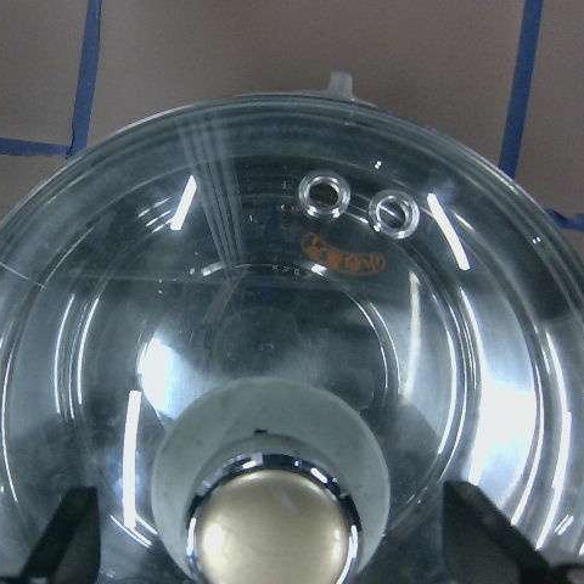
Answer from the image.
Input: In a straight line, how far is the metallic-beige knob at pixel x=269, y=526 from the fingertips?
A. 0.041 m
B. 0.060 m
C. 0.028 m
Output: C
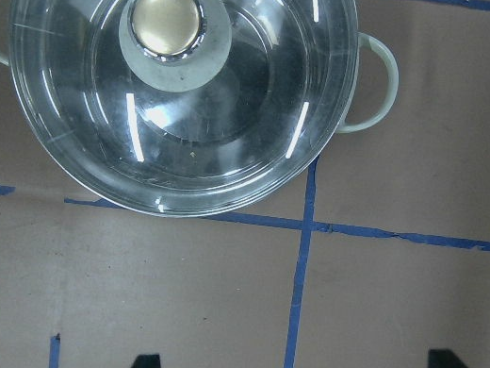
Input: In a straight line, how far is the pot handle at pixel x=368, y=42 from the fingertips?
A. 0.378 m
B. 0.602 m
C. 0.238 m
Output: C
